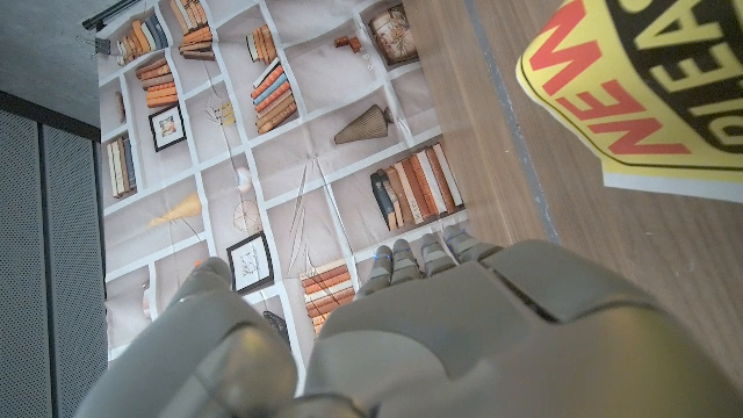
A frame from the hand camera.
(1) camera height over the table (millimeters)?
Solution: approx. 138 millimetres
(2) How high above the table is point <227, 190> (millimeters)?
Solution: approx. 489 millimetres
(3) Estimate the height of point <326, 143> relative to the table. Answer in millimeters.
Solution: approx. 238 millimetres
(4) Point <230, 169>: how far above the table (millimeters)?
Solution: approx. 475 millimetres
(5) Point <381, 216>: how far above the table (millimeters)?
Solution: approx. 159 millimetres
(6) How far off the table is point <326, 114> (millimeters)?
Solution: approx. 224 millimetres
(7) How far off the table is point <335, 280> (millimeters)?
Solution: approx. 279 millimetres
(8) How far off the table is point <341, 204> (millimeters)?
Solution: approx. 236 millimetres
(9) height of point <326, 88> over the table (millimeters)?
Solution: approx. 211 millimetres
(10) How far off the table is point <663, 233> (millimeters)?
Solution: approx. 0 millimetres
